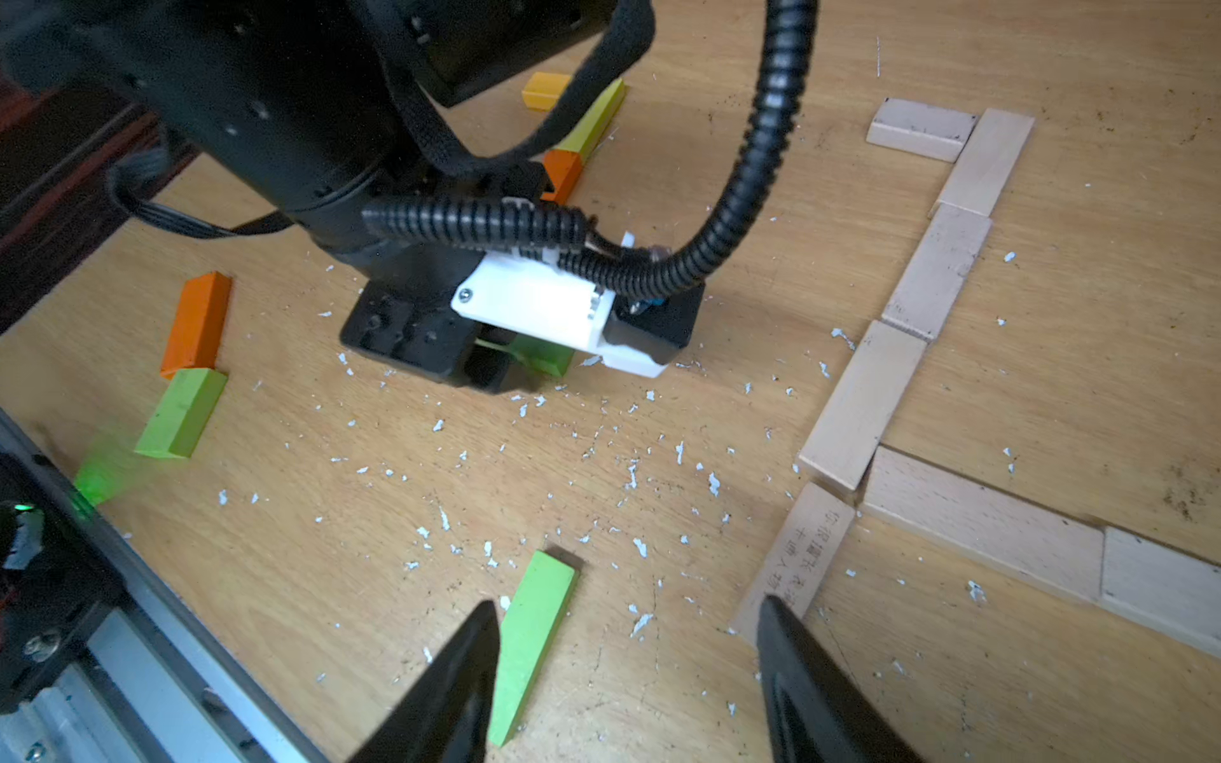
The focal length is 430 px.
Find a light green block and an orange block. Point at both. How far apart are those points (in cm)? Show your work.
Light green block: pixel (183, 412), depth: about 30.0 cm
Orange block: pixel (198, 324), depth: about 33.5 cm
Difference in the image plane: about 6.6 cm
Depth difference = 33.5 - 30.0 = 3.5 cm
Distance = sqrt(difference in the image plane^2 + depth difference^2) = sqrt(6.6^2 + 3.5^2) = 7.5 cm
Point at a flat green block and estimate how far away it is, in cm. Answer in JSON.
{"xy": [535, 635], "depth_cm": 20.5}
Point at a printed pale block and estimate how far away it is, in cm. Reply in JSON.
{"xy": [799, 556], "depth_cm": 19.9}
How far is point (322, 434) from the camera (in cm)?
28.9
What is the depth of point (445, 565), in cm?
23.8
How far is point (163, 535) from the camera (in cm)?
27.8
